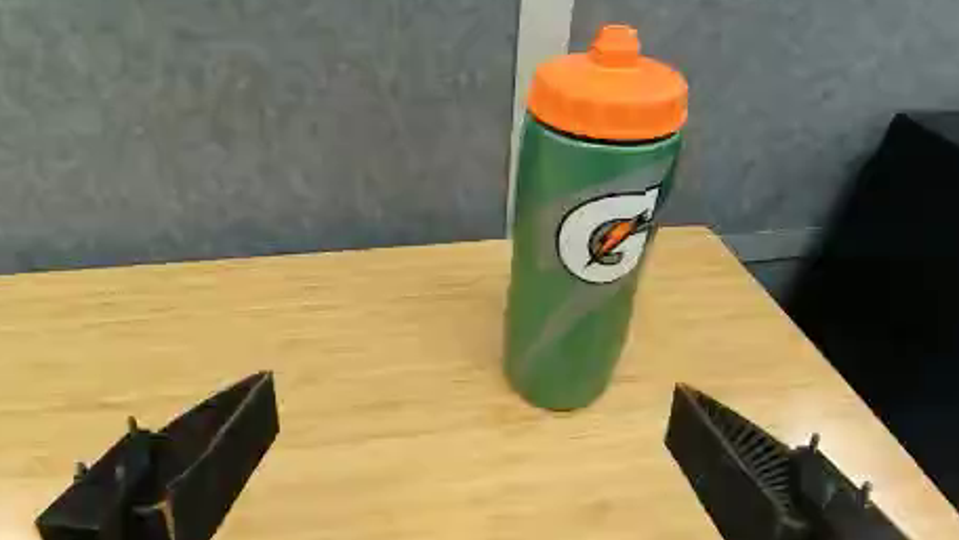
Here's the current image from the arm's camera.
<question>Jaw opening for the green bottle @ (577, 267) in centimeters?</question>
<answer>6.7</answer>
<question>distance from camera to the green bottle @ (577, 267) in centimeters?</question>
<answer>24.6</answer>
